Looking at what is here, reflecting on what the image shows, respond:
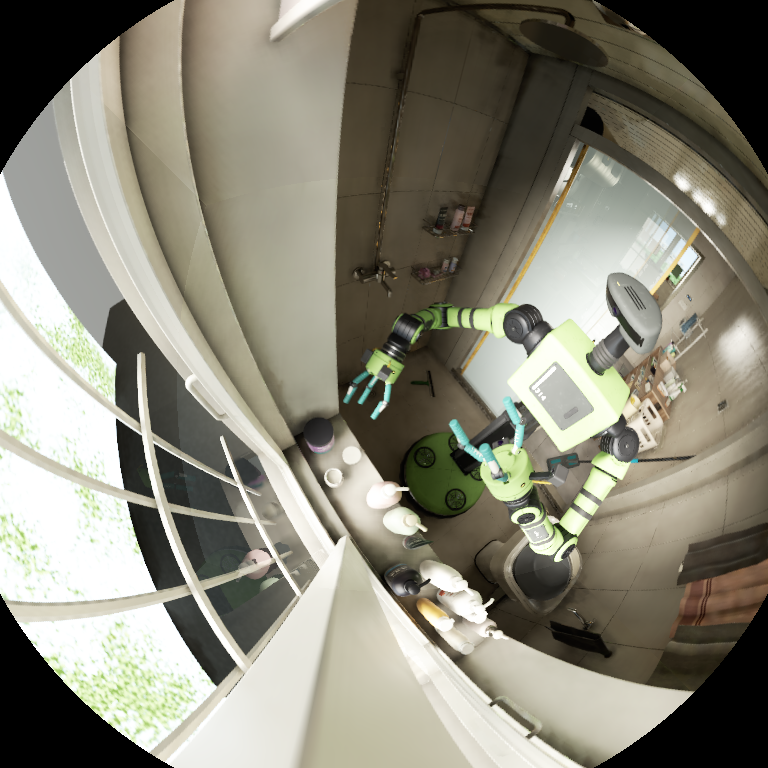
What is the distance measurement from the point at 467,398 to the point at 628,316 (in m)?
1.791

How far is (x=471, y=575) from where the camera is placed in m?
1.373

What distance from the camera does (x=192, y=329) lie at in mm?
229

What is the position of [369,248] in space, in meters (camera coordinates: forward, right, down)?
(1.094, -0.066, -0.618)

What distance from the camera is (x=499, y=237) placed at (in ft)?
3.980

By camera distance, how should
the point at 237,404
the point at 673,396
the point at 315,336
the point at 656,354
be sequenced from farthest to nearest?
the point at 656,354 → the point at 673,396 → the point at 315,336 → the point at 237,404

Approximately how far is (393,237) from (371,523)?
1.174 metres

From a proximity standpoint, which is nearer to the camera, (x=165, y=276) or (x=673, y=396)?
(x=165, y=276)

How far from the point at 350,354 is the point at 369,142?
1270mm

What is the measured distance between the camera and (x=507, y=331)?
0.637 m

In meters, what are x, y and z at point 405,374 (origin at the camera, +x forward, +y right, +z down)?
(2.124, 0.174, -0.077)

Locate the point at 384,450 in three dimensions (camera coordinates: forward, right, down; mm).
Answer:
(1779, 3, 458)

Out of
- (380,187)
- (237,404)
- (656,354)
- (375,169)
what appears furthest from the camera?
(656,354)

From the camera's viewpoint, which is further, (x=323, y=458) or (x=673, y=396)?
(x=673, y=396)

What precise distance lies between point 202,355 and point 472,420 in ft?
6.516

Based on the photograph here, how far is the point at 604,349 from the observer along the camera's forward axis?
444mm

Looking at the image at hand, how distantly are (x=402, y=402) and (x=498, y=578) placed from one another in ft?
4.541

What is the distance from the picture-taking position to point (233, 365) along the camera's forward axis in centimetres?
35.9

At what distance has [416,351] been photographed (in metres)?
2.262

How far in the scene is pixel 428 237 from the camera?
4.036 feet

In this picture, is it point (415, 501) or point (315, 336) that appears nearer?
point (315, 336)

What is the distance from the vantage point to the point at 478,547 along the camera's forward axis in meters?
1.481

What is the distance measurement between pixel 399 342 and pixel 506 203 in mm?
1131
